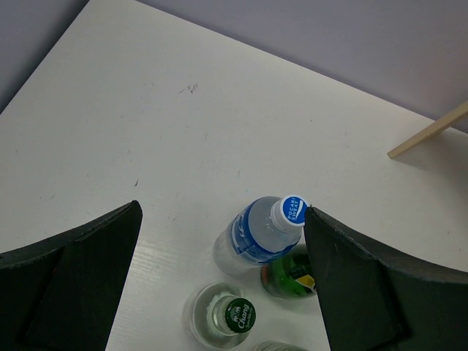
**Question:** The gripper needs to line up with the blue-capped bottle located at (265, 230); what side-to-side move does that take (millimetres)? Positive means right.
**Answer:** 36

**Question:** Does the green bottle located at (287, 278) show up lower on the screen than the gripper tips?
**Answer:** yes

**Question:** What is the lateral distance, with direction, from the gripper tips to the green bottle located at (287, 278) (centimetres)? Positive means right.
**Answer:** 7.1

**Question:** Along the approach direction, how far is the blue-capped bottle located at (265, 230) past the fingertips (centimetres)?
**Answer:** 5.3

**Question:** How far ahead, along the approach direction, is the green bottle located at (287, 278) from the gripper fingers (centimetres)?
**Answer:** 4.5

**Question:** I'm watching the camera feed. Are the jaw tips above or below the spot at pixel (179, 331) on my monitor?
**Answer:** above

